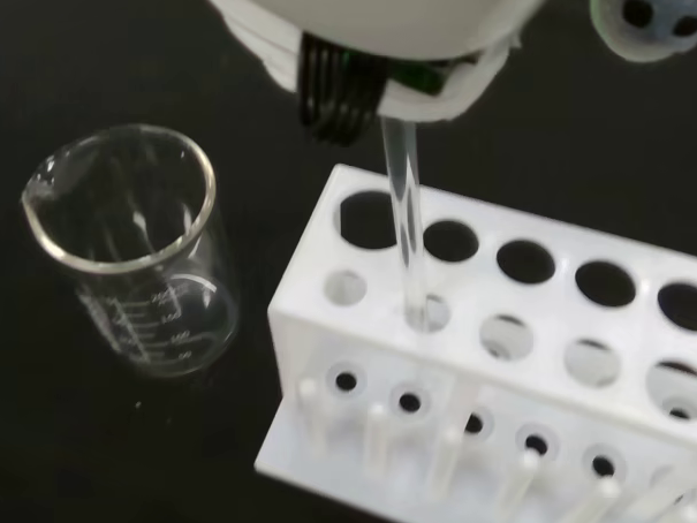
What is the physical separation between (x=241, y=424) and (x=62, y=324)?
104mm

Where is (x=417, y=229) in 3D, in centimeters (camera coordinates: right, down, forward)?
(1.9, -0.9, 19.3)

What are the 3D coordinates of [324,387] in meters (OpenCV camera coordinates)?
(-0.011, 0.058, 0.321)

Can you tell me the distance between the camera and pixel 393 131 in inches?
6.39

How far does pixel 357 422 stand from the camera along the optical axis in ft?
1.018

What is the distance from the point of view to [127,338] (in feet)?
0.970

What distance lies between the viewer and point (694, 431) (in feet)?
0.726

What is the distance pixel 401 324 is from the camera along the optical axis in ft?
0.797

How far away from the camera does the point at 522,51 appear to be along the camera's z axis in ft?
1.466

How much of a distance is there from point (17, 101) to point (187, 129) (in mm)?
106

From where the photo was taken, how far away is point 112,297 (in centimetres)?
26.6

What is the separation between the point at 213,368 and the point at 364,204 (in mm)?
121

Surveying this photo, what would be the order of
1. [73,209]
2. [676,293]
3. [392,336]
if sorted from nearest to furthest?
[392,336]
[73,209]
[676,293]

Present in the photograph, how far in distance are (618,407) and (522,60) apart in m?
0.278

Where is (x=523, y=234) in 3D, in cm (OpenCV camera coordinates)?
(6.6, -1.0, 26.4)

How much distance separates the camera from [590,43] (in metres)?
0.450

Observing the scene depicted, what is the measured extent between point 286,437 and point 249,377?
0.118 ft

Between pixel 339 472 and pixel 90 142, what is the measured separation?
6.70 inches

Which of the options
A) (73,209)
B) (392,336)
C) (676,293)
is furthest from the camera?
(676,293)

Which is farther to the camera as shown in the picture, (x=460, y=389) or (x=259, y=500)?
(x=259, y=500)

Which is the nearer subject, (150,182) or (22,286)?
(150,182)

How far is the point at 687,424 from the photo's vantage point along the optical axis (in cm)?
22.3

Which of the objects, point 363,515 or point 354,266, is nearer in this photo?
point 354,266
